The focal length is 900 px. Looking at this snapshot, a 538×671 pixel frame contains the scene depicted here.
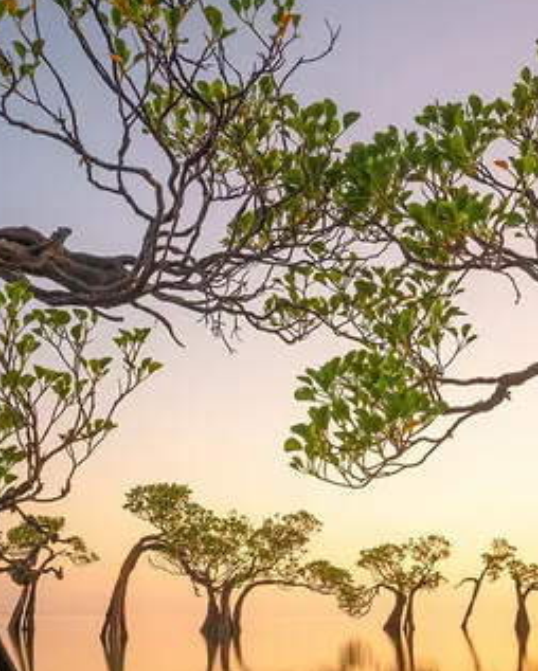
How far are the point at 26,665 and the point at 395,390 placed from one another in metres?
20.7

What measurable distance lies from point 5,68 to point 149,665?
75.3 ft

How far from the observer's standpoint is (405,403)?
404 inches

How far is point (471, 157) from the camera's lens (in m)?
11.4

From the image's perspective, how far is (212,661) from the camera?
29845 mm

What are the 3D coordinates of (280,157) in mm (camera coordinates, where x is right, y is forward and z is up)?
(143, 10858, 2030)

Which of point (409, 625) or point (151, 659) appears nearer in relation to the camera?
point (151, 659)

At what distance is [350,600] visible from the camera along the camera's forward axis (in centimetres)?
4930

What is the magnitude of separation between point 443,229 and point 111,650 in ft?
90.2

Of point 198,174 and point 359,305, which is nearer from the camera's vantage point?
point 198,174

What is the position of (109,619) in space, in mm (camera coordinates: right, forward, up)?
(-6739, 36766, -11905)

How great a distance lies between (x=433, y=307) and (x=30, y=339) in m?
5.32

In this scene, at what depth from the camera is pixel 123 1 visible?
8.11 m

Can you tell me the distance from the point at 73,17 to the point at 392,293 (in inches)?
236

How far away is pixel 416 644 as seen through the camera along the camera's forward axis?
4465 cm

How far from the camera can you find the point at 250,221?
36.7ft

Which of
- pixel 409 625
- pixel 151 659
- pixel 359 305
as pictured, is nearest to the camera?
pixel 359 305

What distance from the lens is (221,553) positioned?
4109 centimetres

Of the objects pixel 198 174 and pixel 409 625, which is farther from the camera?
pixel 409 625

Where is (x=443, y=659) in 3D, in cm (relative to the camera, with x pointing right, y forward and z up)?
(642, 3160, -1185)

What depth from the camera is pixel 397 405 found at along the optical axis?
33.7 feet

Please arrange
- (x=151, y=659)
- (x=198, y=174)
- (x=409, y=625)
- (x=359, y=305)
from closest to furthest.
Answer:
(x=198, y=174)
(x=359, y=305)
(x=151, y=659)
(x=409, y=625)

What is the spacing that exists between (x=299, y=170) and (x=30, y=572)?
20.7 feet
